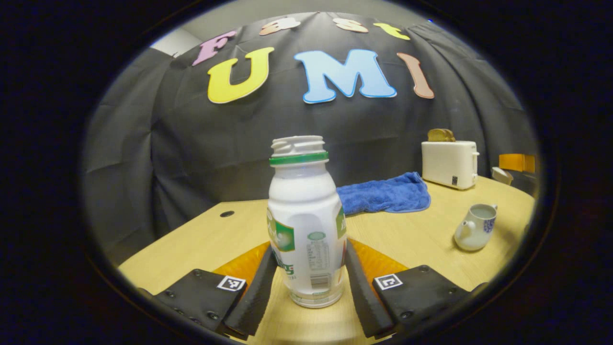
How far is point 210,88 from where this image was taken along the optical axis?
1.621ft

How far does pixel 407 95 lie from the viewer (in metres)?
0.474

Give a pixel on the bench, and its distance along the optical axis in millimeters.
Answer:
(407,239), 210 millimeters

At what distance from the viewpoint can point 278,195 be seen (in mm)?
91

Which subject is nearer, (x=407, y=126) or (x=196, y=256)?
(x=196, y=256)

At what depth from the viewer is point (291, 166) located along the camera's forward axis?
89mm

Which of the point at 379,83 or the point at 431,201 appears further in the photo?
the point at 379,83

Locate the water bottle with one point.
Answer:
(306, 224)

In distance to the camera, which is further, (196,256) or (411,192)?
(411,192)

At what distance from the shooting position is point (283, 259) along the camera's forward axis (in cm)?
9.2

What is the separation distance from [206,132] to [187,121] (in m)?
0.153

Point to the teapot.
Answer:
(474, 226)

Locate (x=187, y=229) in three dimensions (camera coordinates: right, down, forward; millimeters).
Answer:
(-397, 204, 363)

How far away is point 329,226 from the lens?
0.088 m

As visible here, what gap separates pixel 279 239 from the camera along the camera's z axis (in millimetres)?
90

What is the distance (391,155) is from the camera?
1.718 ft

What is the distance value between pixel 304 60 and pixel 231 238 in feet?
2.493

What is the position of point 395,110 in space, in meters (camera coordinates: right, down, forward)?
(0.355, -0.295, 0.491)

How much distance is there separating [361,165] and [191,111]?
806mm

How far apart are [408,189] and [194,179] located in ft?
2.833
